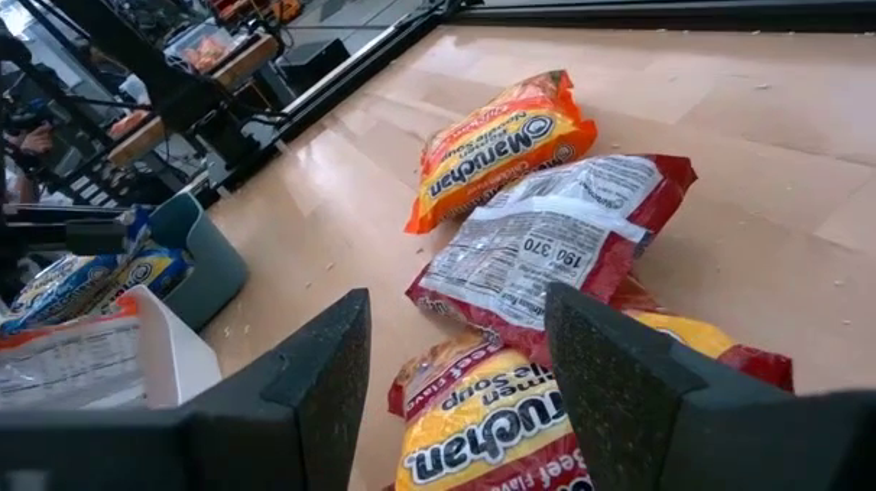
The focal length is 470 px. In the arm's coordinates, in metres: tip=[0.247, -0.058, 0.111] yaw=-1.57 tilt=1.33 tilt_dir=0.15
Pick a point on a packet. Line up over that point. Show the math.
Packet: pixel (524, 135)
Spot straight below the gripper: (550, 434)
Offset right in the image ≈ 0.026 m (measured in the arm's xy plane; from this camera angle, the point appears left of the landing spot)
Offset up in the image ≈ 0.208 m
Image right, in the arm's axes = (cos(yaw), sin(yaw)) = (cos(-1.57), sin(-1.57)) = (0.001, -1.000)
Image up, in the arm's axes = (-sin(yaw), cos(yaw)) = (1.000, 0.001)
Move = offset right * image right + offset up * image up = 0.026 * (0.001, -1.000) + 0.208 * (1.000, 0.001) = (0.208, -0.026) m
Goal = tip + move = (0.247, -0.058) + (0.208, -0.026) = (0.455, -0.084) m
Distance to move = sqrt(0.208^2 + (-0.026)^2) = 0.210 m
Already lined up (within 0.02 m)? 0.210 >= 0.02, so no
